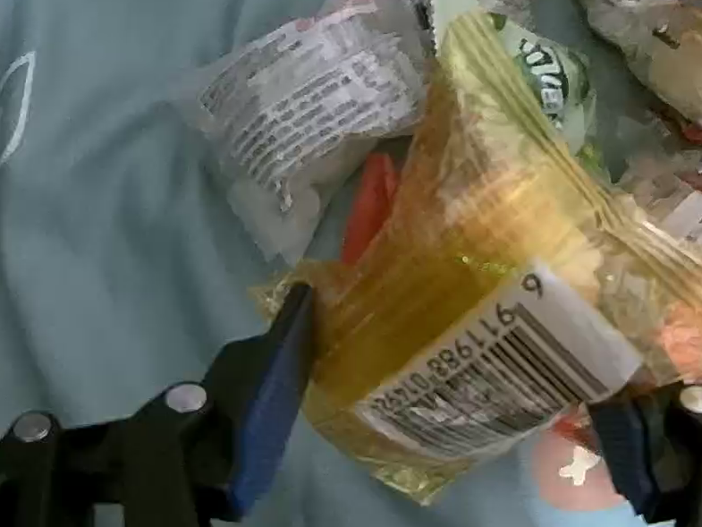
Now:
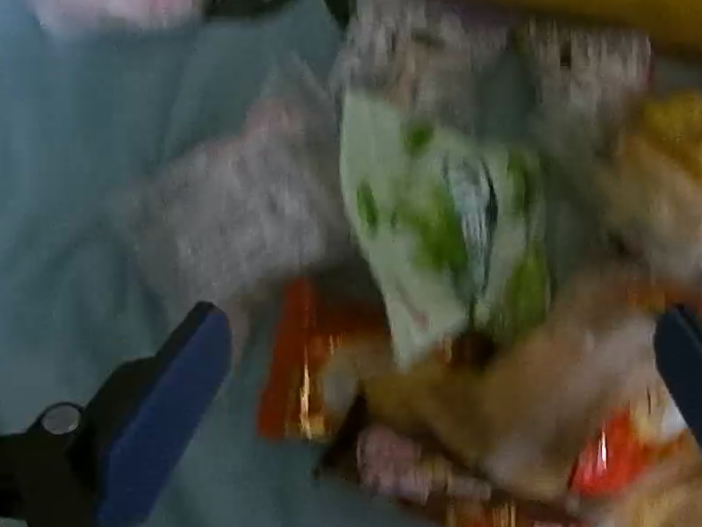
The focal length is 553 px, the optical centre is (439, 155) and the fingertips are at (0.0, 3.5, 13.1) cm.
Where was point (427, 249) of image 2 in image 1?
[509, 115]
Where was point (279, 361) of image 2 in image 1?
[353, 238]
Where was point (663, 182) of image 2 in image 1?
out of view
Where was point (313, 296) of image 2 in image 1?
[392, 168]
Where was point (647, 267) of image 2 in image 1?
[693, 159]
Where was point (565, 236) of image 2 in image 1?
[621, 129]
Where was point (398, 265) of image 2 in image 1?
[482, 130]
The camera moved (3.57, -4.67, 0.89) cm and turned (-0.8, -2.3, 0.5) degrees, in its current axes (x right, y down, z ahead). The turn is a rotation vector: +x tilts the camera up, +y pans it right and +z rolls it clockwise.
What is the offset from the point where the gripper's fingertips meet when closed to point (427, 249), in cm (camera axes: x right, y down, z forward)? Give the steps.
Same point in image 1: (509, 115)
Lens distortion: small
Without the rotation = (509, 115) rotated by (0.8, 2.3, -0.5) degrees = (531, 106)
Parallax in y = 106 - 249 = -143 px
Pixels from centre = 106 - 155 = -49 px
Depth = (focal length * move down - pixels from centre * move ahead) / parallax = (553 * (-4.67) - (-49) * 0.89) / (-143) = (-2582.51 - (-43.61)) / (-143) = -2538.9 / (-143) = 17.8 cm
Right of the camera = (x - centre x) * depth / focal length = (427 - 439) * 17.8 / 553 = -0.4 cm
Down from the camera = (y - centre y) * depth / focal length = (249 - 155) * 17.8 / 553 = 3.0 cm
From the fingertips = (right, down, depth) - fingertips = (-0.4, 3.0, 17.8) - (0.0, 3.5, 13.1) = (-0.4, -0.5, 4.7) cm
Between the fingers? no
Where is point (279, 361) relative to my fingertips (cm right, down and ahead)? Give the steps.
Same point in image 1: (353, 238)
Lens distortion: too large to triangulate
Depth by eye ≈ 17.4 cm
Right of the camera ≈ -5.5 cm
Down from the camera ≈ 7.0 cm
From the fingertips = (right, down, depth) - fingertips = (-5.5, 7.0, 17.4) - (0.0, 3.5, 13.1) = (-5.5, 3.5, 4.3) cm
Between the fingers? no
